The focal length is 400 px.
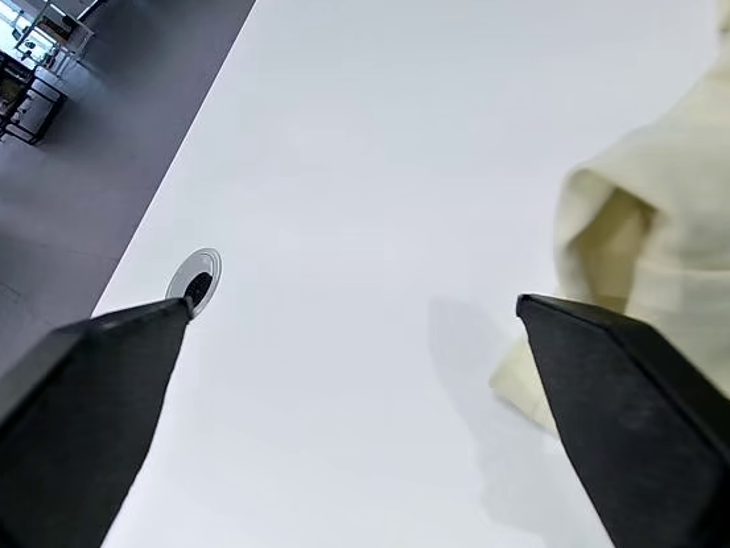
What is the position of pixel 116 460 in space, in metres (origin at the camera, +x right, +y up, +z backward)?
(-0.043, -0.033, -0.070)

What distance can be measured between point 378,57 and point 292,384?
0.853 ft

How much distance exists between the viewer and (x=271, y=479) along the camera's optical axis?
20.0cm

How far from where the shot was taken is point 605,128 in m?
0.173

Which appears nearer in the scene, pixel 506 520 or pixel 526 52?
pixel 506 520

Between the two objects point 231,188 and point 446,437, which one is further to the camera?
point 231,188

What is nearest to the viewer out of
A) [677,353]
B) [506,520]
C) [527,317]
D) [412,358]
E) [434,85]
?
[677,353]

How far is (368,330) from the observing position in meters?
0.207

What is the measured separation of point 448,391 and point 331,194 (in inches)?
6.47

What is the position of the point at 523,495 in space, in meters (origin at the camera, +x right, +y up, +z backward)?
(0.055, -0.078, -0.133)

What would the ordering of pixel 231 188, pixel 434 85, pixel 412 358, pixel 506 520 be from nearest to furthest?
1. pixel 506 520
2. pixel 412 358
3. pixel 434 85
4. pixel 231 188

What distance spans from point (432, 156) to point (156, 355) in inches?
7.62

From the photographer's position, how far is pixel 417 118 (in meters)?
0.261

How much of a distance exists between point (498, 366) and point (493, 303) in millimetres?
29

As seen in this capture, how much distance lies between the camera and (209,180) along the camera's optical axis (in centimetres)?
39.9

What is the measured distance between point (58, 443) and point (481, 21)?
306 mm

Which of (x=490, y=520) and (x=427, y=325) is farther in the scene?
(x=427, y=325)

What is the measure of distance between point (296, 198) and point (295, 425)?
0.168m

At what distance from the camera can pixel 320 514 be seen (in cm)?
17.5

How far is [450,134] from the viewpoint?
237 mm

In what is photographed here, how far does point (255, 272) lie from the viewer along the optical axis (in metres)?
0.291

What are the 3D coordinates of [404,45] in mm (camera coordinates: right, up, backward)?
(30, 171, -312)

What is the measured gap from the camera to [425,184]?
0.757ft
